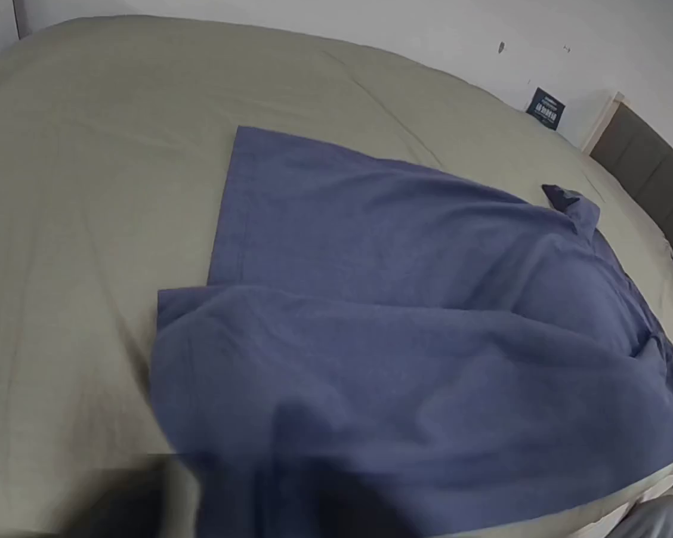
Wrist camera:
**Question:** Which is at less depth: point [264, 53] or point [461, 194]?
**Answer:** point [461, 194]

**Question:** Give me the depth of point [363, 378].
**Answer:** 0.178 meters

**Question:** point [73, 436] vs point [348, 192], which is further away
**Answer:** point [348, 192]

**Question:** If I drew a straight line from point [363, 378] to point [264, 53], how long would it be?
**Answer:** 0.607 meters

